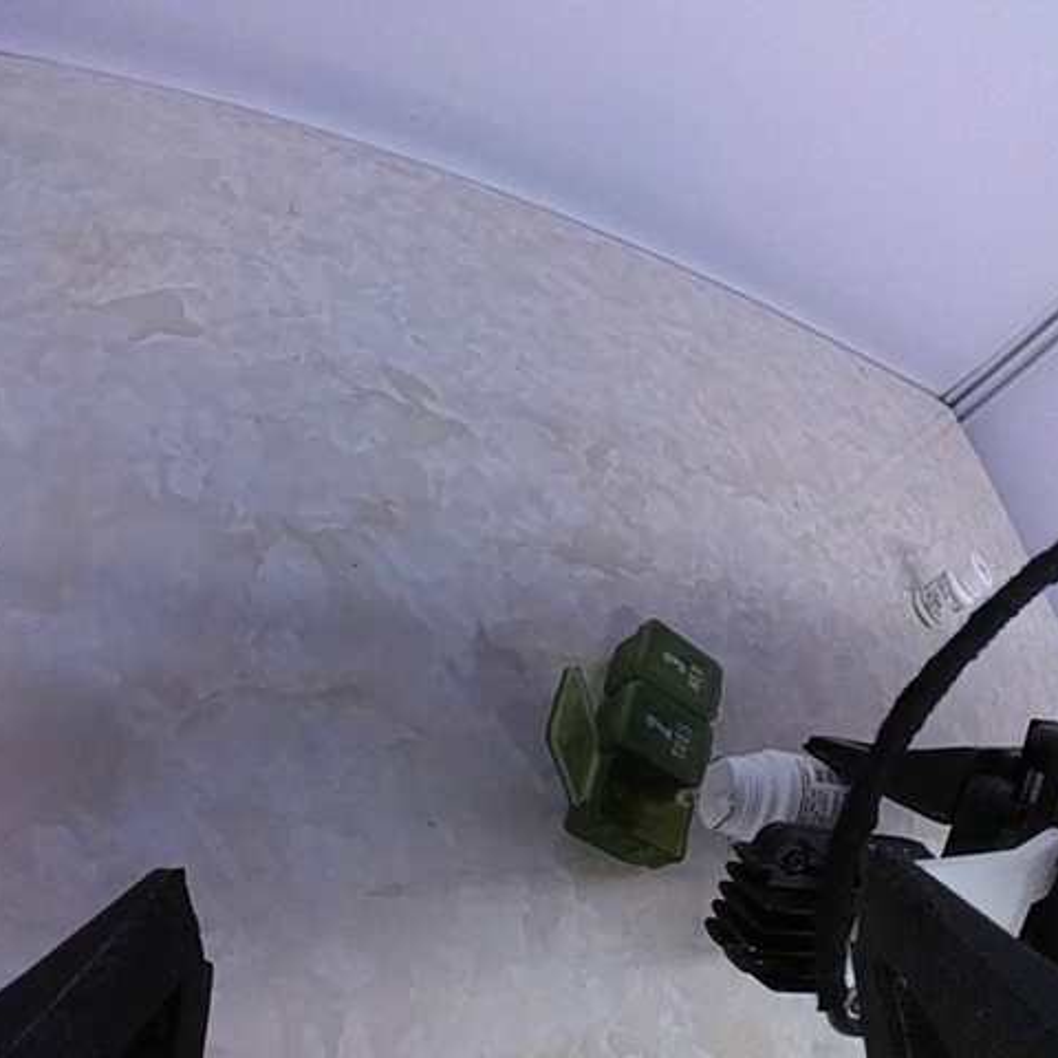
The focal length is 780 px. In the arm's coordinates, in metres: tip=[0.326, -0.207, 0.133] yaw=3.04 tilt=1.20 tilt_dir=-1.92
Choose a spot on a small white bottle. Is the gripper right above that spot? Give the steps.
Small white bottle: pixel (953, 589)
Where the gripper would land: (284, 977)
Gap right in the picture: about 0.378 m
Gap up in the picture: about 0.225 m
Picture right, in the arm's axes = (cos(yaw), sin(yaw)) = (cos(3.04), sin(3.04)) = (-0.995, 0.101)
Picture up, in the arm's axes = (-sin(yaw), cos(yaw)) = (-0.101, -0.995)
Move = gap right * picture right + gap up * picture up = 0.378 * (-0.995, 0.101) + 0.225 * (-0.101, -0.995) = (-0.399, -0.186) m
New position = tip + move = (0.326, -0.207) + (-0.399, -0.186) = (-0.073, -0.393) m
Distance to move = sqrt((-0.399)^2 + (-0.186)^2) = 0.440 m
Lined up (within 0.02 m)? 0.440 >= 0.02, so no
